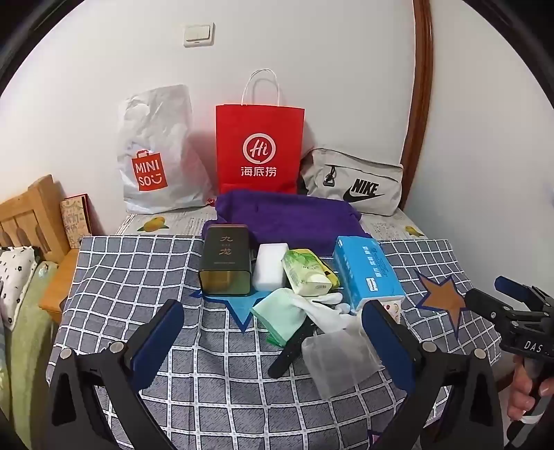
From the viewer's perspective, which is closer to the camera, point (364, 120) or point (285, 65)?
point (285, 65)

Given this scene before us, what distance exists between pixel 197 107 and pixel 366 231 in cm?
61.4

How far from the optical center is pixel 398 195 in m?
0.622

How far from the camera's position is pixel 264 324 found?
0.909ft

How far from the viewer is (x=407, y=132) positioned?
0.661m

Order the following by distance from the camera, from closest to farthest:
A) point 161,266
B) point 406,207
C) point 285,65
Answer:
point 161,266 → point 285,65 → point 406,207

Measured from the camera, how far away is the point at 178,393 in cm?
19.4

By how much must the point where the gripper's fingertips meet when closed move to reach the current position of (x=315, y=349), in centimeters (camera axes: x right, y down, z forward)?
(5.5, 10.7, 11.7)

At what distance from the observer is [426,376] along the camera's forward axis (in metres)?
0.047

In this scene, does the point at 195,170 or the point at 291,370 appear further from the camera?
the point at 195,170

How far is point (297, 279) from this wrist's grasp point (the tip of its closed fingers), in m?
0.166

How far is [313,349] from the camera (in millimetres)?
248

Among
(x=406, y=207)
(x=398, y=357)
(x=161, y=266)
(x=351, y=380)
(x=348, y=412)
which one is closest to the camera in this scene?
(x=398, y=357)

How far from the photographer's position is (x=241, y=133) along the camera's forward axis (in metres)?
0.493

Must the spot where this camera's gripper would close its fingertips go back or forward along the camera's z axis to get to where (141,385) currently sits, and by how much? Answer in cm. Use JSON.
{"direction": "back", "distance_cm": 7.7}

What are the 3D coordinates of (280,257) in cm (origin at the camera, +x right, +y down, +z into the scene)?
(1.2, 2.9, 36.0)

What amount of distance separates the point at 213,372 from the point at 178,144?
1.481ft

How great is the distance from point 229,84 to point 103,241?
1.800 ft

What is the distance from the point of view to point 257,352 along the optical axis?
0.259 m

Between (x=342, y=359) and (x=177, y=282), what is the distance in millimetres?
290

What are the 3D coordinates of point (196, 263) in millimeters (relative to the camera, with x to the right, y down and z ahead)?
(-143, 43, 376)

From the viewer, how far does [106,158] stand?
531 mm

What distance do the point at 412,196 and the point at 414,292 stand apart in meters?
0.565

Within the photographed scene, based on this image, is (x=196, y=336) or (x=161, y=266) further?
(x=161, y=266)

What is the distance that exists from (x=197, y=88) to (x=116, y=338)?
2.139ft

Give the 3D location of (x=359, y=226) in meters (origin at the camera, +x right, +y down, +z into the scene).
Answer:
(0.208, -0.033, 0.486)

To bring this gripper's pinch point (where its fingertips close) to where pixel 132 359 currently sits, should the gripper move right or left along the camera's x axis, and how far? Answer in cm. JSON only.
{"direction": "left", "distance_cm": 5.0}
